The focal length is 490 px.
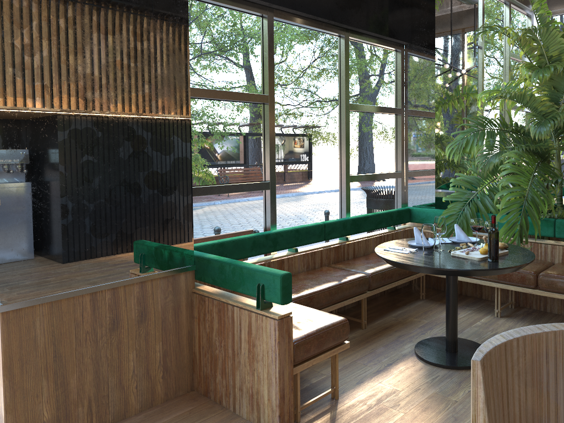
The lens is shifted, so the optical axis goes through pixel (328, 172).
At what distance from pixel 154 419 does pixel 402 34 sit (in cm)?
417

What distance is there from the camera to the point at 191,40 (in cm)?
347

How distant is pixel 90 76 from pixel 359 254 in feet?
9.58

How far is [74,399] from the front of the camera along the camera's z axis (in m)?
2.51

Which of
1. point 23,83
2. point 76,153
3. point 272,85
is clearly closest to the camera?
point 23,83

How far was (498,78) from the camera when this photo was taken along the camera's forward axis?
746 cm

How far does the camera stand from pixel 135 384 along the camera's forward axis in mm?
2750

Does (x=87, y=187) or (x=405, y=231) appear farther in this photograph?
(x=405, y=231)

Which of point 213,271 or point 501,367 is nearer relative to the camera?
point 501,367

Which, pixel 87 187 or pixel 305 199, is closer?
pixel 87 187

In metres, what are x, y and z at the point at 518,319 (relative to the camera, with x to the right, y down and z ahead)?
(1.64, 1.27, 4.22)

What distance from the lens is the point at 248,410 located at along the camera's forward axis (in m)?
2.68

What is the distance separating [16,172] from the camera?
2.29 metres

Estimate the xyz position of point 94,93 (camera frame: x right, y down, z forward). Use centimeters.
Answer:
(-122, -41, 255)

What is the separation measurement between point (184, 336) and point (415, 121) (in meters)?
3.37

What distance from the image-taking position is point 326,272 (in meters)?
4.03

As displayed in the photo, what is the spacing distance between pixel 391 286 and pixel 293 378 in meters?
1.79

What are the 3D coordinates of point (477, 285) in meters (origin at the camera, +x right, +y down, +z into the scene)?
(1.48, 1.11, 4.83)

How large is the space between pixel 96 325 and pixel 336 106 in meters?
2.84

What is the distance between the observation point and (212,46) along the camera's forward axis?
360 centimetres

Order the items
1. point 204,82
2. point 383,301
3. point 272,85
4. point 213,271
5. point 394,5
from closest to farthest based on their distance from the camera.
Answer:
1. point 213,271
2. point 204,82
3. point 272,85
4. point 383,301
5. point 394,5

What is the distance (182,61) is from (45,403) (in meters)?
1.94

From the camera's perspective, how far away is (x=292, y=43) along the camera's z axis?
4.21 m
